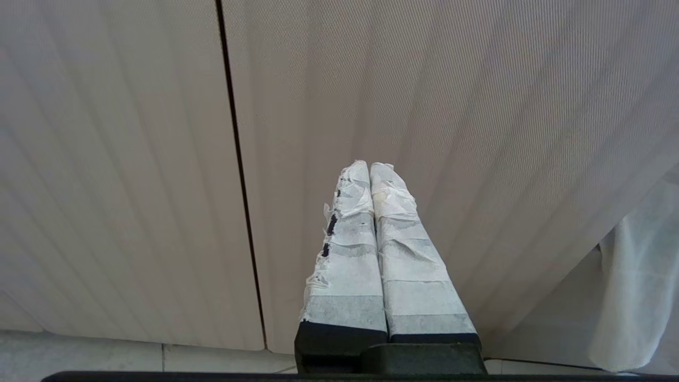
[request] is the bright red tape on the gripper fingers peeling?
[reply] The tape is white, not red, and it does look frayed
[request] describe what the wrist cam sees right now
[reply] The gripper's two fingers, wrapped in worn whitish tape, point at large beige panels that look like cabinet doors with a dark gap between them. Pale floor tiles show along the bottom edge. A whitish, translucent sheet-like thing hangs at the right.
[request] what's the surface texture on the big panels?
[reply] Ribbed, with wide parallel ridges
[request] Report the depth value at point [270, 276]. I need it in centimetres.
[reply] 46 cm.
[request] In three-dimensional space, how far apart are the ribbed beige cabinet door located at [450, 106] and point [241, 337]? I need it in centimetres.
[reply] 52 cm.
[request] From where this photo was taken, how far away is point [276, 136]? I need it in centimetres.
[reply] 30 cm.
[request] depth check: point [160, 186] beyond the ribbed beige cabinet door located at [450, 106]? (yes/no)
[reply] Yes.
